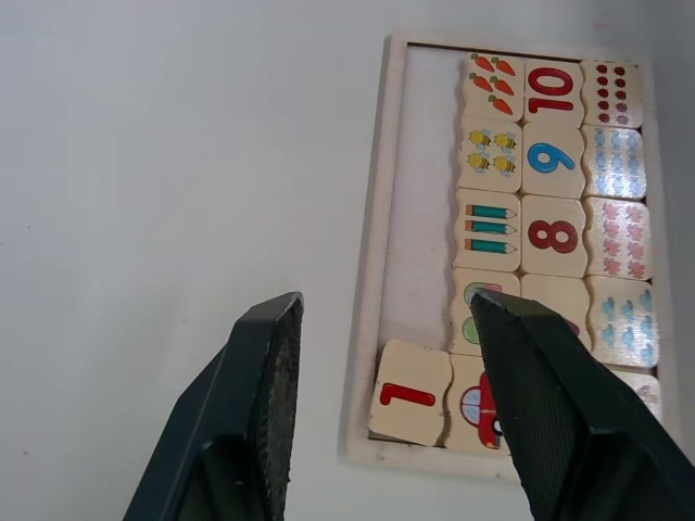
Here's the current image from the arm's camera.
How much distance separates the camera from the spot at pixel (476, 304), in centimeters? Roughly 10.0 centimeters.
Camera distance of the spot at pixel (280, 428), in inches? Roughly 2.9 inches.
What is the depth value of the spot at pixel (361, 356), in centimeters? Roughly 16.9 centimeters.
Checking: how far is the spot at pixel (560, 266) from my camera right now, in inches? Roughly 7.0 inches.
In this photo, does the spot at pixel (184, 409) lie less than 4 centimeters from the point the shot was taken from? No.
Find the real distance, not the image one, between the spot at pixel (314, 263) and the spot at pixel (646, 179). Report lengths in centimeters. Roughly 15.6 centimeters.
